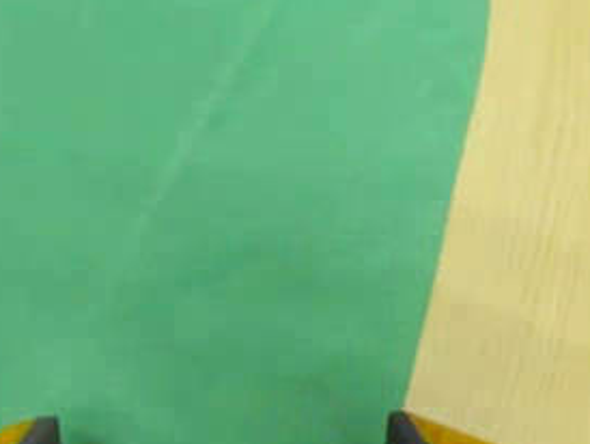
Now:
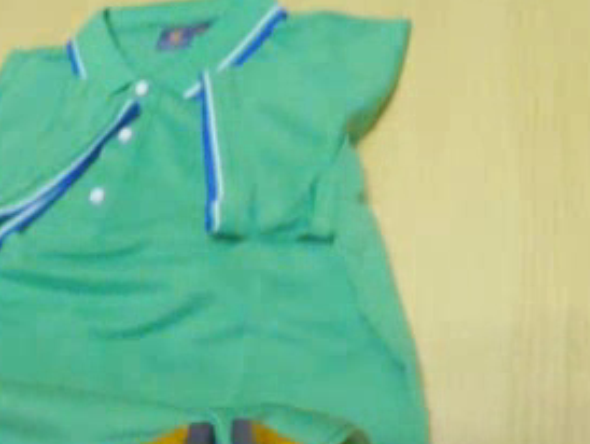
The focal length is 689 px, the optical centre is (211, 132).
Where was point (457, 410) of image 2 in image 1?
[506, 27]
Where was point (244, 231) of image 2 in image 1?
out of view
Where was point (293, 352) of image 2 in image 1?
out of view
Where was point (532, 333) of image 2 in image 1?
out of view
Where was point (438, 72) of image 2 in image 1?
out of view
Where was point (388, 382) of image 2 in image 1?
out of view
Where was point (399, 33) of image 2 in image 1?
out of view
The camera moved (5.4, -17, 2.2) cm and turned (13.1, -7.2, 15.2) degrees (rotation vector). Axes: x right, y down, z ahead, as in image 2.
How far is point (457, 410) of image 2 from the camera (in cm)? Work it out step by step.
In image 1: (506, 27)
Lens distortion: too large to triangulate
Depth ≈ 25.8 cm
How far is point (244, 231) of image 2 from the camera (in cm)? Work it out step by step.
In image 1: out of view, so can't triangulate
Depth ≈ 36.5 cm
